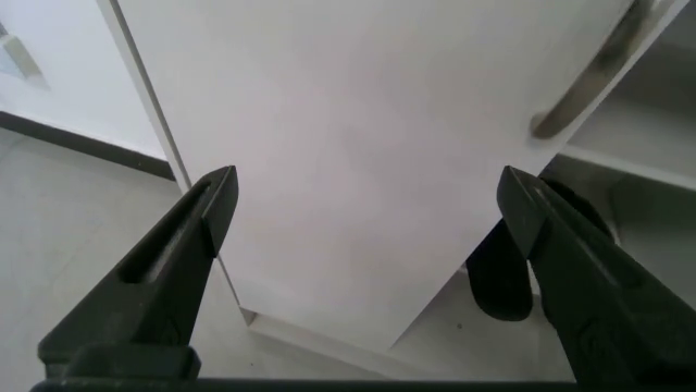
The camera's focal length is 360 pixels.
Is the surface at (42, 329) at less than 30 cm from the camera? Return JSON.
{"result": false}
